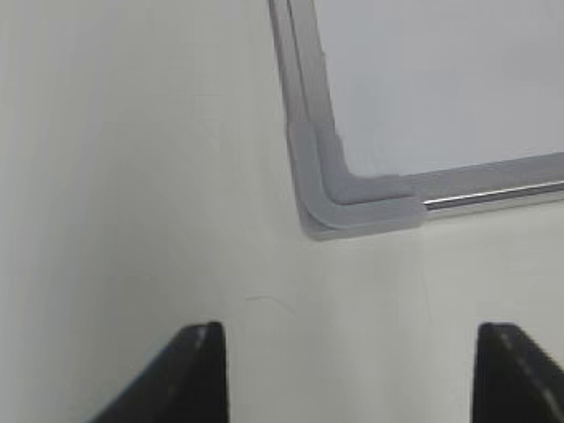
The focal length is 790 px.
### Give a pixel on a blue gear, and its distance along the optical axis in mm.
I don't see a blue gear.

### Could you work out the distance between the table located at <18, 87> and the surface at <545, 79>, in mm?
Somewhere around 220 millimeters.

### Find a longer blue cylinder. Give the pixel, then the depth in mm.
I don't see any longer blue cylinder in this image.

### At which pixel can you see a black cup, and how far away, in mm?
No black cup in view, so I can't say.

